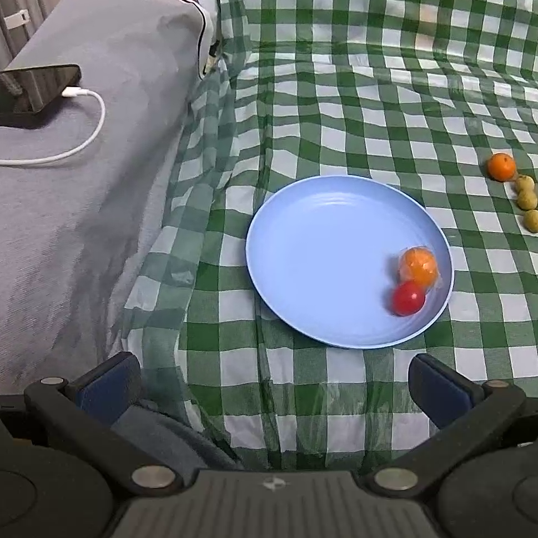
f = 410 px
<question>A person stands across from the camera looking straight at it. To that person, is the red tomato located at (407, 301) on the left or right side of the black phone located at (15, 97)? Return JSON.</question>
<answer>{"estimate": "left"}</answer>
<question>To guard the black phone located at (15, 97) against a sideways collision with the red tomato located at (407, 301), on which side of the black phone located at (15, 97) should a bumper go, left or right? Return JSON.</question>
<answer>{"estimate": "right"}</answer>
<question>If this photo were rotated 180 degrees, which would then sit nearer the top edge, the black phone located at (15, 97) or the red tomato located at (407, 301)? Return JSON.</question>
<answer>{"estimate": "the red tomato"}</answer>
<question>In pixel coordinates where y counts downward from the top row, which of the red tomato located at (407, 301) or the black phone located at (15, 97) has the smaller y value? Return JSON.</question>
<answer>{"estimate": "the black phone"}</answer>
